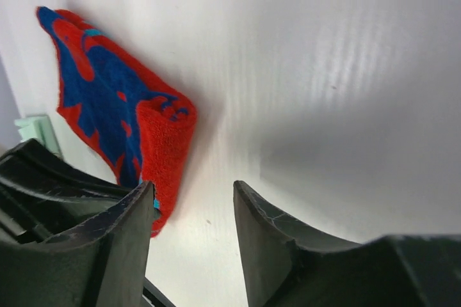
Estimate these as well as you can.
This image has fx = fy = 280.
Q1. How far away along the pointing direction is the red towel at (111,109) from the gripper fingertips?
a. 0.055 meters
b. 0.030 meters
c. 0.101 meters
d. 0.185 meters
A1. c. 0.101 meters

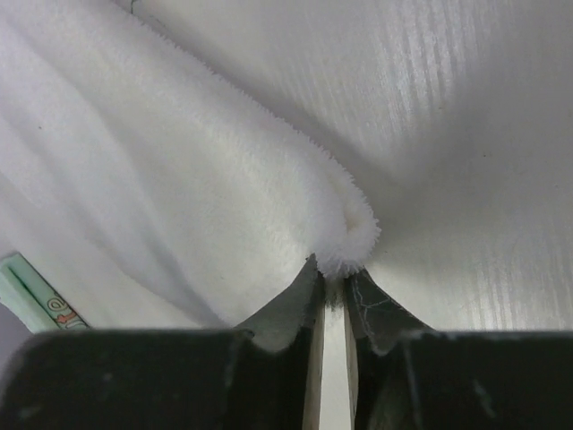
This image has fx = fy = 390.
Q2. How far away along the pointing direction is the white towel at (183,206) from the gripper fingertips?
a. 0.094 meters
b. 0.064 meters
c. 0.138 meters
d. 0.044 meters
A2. d. 0.044 meters

